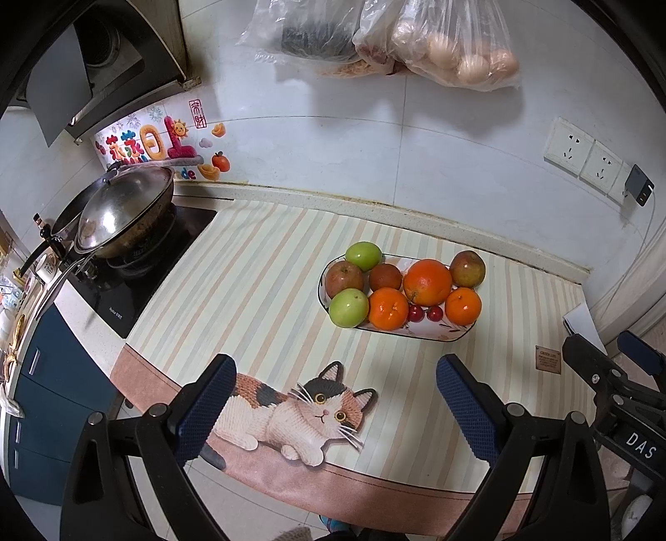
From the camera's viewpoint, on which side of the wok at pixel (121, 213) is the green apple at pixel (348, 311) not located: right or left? Left.
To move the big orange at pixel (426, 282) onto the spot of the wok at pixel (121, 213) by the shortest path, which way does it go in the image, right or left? Left.
